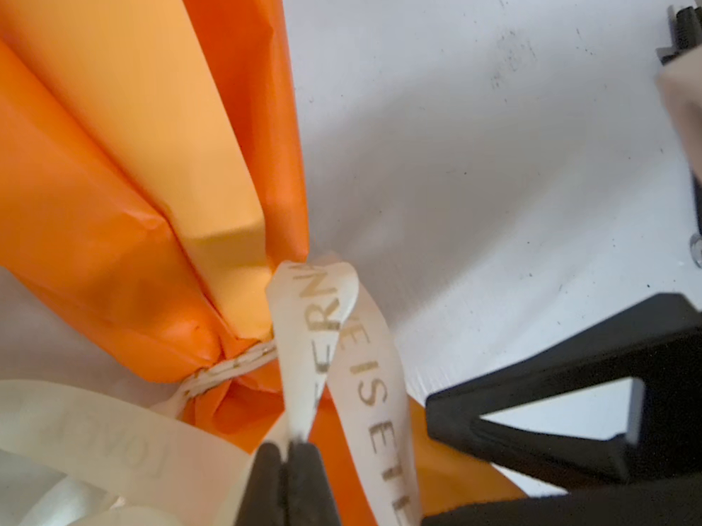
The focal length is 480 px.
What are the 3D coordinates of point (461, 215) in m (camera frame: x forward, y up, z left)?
(0.279, 0.027, -0.060)

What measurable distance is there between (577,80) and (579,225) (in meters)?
0.10

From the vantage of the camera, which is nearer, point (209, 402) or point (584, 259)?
point (209, 402)

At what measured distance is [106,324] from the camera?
15.6cm

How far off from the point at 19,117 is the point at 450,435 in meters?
0.16

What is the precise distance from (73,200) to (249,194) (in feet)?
0.17

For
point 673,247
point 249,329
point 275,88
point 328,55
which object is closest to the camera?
point 275,88

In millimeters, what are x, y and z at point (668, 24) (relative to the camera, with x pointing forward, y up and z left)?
(437, 200, -276)

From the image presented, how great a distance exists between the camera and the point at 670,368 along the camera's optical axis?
155 millimetres

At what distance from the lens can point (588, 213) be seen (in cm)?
34.0

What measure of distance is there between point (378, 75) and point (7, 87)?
18.9cm

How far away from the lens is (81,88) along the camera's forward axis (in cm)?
11.8

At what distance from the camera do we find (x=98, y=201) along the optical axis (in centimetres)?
13.3

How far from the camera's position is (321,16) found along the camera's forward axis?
0.24 m

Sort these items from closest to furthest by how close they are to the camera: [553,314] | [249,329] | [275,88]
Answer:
[275,88], [249,329], [553,314]

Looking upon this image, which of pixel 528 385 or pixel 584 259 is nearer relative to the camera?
pixel 528 385

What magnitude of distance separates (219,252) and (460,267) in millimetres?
158

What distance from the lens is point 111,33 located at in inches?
4.41

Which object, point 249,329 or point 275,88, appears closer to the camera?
point 275,88

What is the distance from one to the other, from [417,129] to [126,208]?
0.582 feet

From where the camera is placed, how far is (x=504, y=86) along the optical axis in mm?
311

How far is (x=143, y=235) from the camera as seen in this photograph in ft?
0.47

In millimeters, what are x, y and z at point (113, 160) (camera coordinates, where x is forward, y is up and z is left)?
(133, 29, 73)
